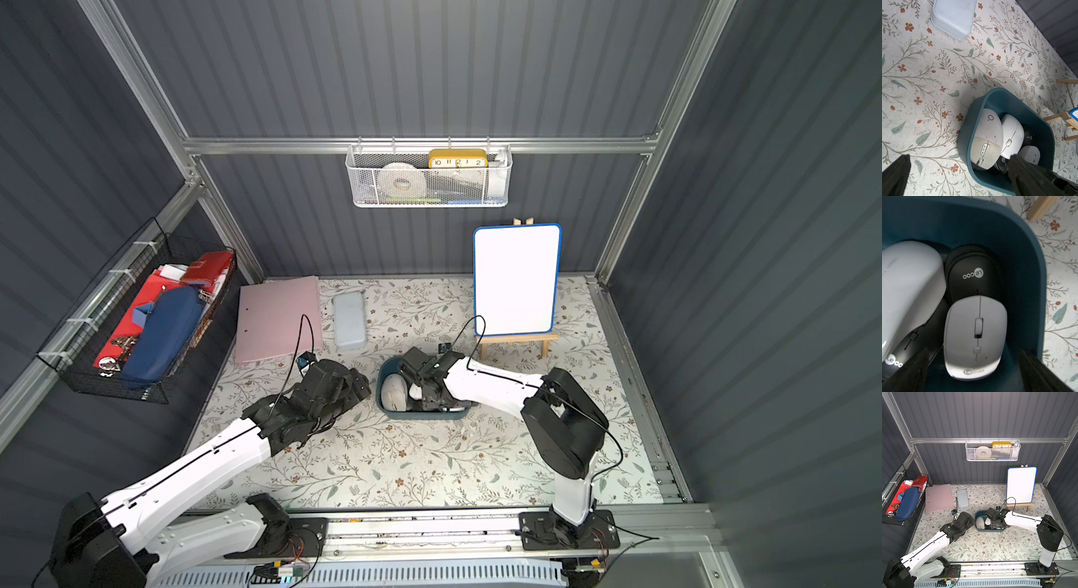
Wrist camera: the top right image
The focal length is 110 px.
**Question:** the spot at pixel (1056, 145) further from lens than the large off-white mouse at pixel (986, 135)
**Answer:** yes

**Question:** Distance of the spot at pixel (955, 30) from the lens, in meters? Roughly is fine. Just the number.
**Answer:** 0.23

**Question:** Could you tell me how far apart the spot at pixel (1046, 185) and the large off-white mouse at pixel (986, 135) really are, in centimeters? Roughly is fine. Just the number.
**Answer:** 13

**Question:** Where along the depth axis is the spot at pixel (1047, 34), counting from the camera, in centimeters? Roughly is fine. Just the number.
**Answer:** 54

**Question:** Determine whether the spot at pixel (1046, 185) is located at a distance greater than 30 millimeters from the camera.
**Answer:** yes

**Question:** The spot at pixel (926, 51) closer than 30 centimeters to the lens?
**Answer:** yes

